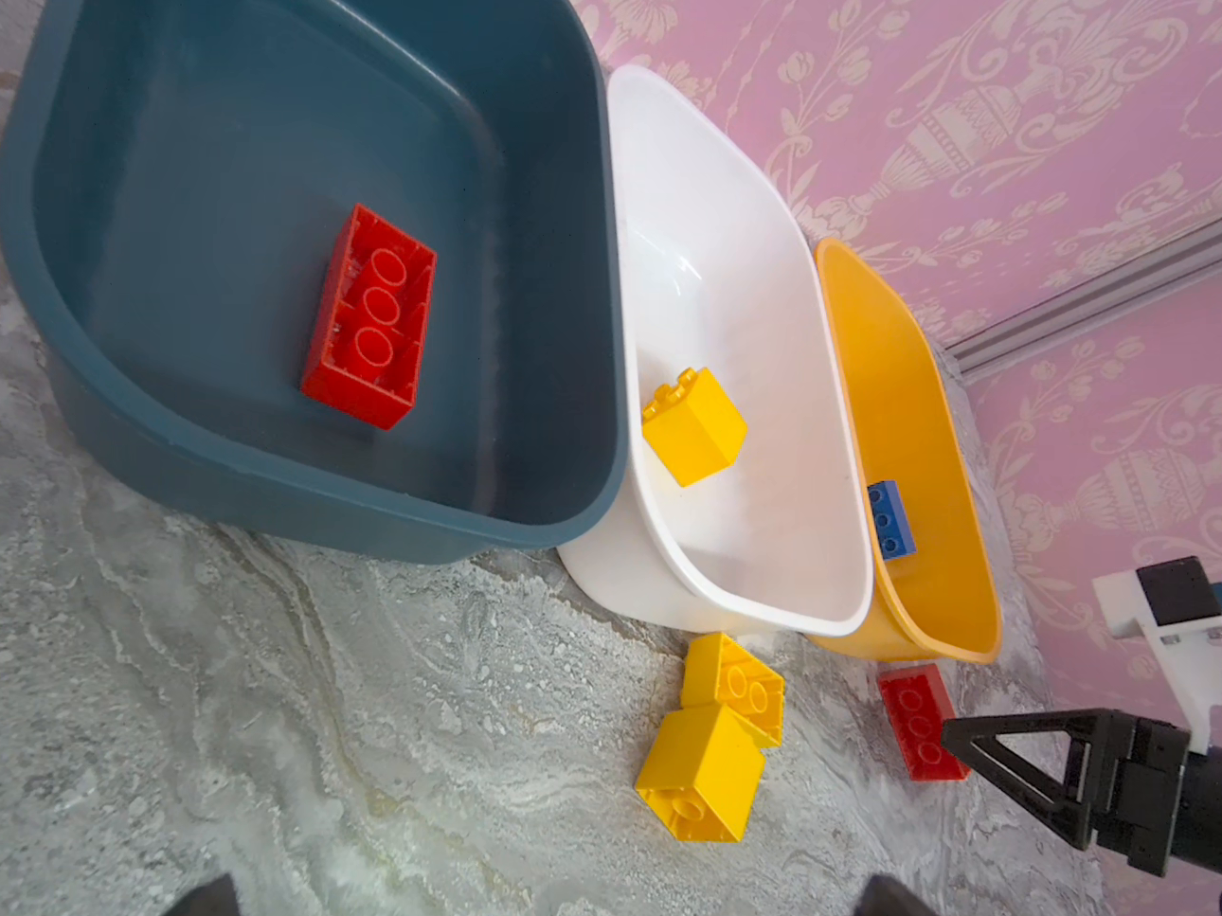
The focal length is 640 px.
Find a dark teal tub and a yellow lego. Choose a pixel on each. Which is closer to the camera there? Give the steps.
Dark teal tub: pixel (209, 115), depth ≈ 21.7 cm
Yellow lego: pixel (696, 426), depth ≈ 30.6 cm
Depths: 21.7 < 30.6
Closer to the camera: dark teal tub
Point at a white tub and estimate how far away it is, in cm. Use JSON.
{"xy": [740, 552], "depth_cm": 34.7}
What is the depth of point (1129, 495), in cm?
66.4
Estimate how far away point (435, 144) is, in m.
0.283
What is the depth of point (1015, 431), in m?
0.749
